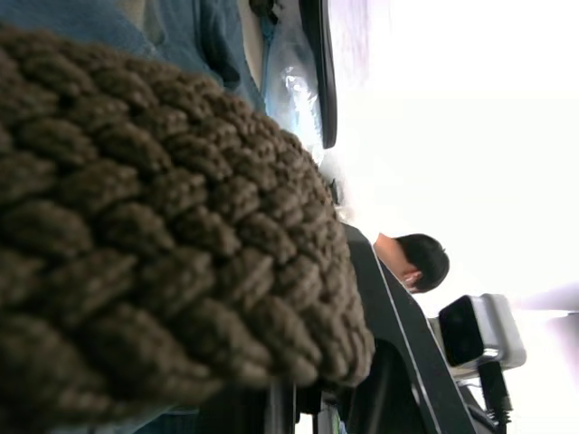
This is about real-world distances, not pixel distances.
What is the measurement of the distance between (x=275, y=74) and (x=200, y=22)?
0.673ft

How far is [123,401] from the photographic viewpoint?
1.78 inches

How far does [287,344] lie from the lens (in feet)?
0.173

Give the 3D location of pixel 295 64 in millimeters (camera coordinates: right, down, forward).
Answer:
(10, -247, 579)

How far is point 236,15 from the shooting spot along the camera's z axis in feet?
1.386

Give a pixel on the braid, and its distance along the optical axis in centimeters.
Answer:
[163,236], 5.3 centimeters

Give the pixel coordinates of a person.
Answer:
(419,261)

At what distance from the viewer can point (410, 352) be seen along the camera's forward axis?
6.1cm

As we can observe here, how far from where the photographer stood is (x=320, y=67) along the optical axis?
22.37 inches

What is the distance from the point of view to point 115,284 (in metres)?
0.049

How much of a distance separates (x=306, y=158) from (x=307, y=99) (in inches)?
22.70

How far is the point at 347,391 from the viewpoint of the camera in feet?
0.207

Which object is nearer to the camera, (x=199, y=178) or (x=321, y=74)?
(x=199, y=178)

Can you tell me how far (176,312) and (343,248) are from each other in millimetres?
31

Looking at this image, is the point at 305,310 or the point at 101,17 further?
the point at 101,17

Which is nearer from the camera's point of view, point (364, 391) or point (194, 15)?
point (364, 391)

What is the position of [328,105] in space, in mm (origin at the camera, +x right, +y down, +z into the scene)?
(66, -186, 597)

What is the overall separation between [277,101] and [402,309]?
1.657 ft

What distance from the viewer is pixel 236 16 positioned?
0.422 m
